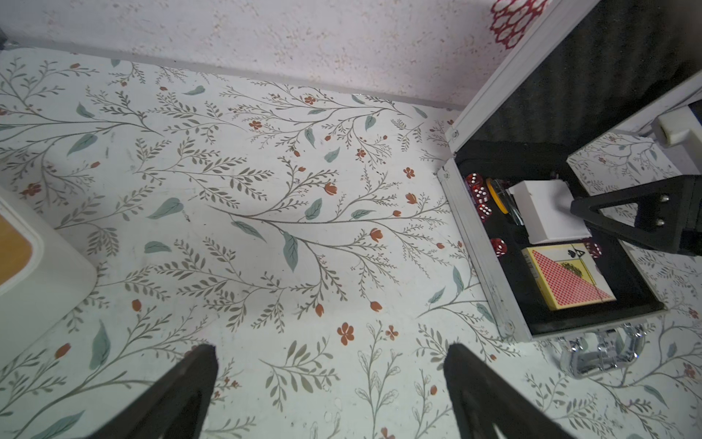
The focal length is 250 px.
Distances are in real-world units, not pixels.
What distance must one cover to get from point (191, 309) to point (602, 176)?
2.133 feet

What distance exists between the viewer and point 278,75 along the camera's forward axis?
1.334 ft

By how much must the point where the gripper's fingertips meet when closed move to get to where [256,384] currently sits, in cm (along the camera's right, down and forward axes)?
(-6.5, 7.7, 10.4)

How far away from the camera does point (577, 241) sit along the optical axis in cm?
30.8

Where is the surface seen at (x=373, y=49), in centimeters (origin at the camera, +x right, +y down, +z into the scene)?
(5.8, -24.8, 38.8)

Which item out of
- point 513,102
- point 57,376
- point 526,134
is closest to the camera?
point 57,376

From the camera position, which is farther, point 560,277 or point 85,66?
point 85,66

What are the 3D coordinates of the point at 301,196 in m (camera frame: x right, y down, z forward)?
(-0.041, -0.023, 0.288)

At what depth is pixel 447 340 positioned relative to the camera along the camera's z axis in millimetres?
245

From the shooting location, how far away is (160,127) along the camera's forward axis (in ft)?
0.974

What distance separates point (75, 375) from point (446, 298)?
324 mm

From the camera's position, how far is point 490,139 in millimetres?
319

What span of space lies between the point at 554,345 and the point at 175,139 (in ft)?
1.579

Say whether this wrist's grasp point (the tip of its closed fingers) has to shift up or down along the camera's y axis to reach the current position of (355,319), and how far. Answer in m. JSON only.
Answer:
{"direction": "down", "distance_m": 0.042}

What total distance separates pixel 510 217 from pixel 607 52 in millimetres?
168

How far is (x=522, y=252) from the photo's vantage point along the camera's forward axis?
289mm

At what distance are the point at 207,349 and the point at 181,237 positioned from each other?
0.609ft

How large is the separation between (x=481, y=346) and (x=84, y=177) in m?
0.436

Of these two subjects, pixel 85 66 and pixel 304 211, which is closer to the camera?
pixel 304 211

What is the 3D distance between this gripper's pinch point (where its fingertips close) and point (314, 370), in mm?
138

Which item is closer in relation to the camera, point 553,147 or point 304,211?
point 304,211

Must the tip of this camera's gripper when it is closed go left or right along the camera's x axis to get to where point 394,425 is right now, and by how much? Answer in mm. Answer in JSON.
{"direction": "right", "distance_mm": 49}

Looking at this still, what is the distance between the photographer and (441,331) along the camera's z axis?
24.8 cm

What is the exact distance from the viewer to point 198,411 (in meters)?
0.082

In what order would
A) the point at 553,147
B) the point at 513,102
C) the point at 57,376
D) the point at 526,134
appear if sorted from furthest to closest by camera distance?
1. the point at 553,147
2. the point at 526,134
3. the point at 513,102
4. the point at 57,376

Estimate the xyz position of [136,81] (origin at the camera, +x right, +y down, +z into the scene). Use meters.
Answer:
(-0.264, -0.169, 0.325)

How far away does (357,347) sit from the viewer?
0.742 ft
